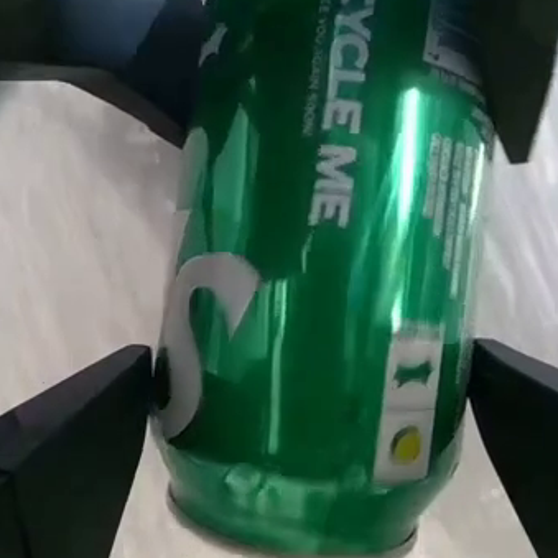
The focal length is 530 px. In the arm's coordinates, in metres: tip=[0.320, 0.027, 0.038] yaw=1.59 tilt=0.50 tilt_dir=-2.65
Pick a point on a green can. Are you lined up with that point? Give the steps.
Green can: at (311, 361)
Going straight down, the gripper lands at: (315, 363)
Offset right in the picture ≈ 0.003 m
Offset up in the picture ≈ 0.003 m
Picture right, in the arm's axes = (cos(yaw), sin(yaw)) = (cos(1.59), sin(1.59)) = (-0.019, 1.000)
Picture up, in the arm's axes = (-sin(yaw), cos(yaw)) = (-1.000, -0.019)
Move = offset right * picture right + offset up * picture up = 0.003 * (-0.019, 1.000) + 0.003 * (-1.000, -0.019) = (-0.003, 0.003) m
Goal = tip + move = (0.320, 0.027) + (-0.003, 0.003) = (0.317, 0.030) m
Distance to move = sqrt((-0.003)^2 + 0.003^2) = 0.004 m
Lined up (within 0.02 m)? 0.004 < 0.02, so yes
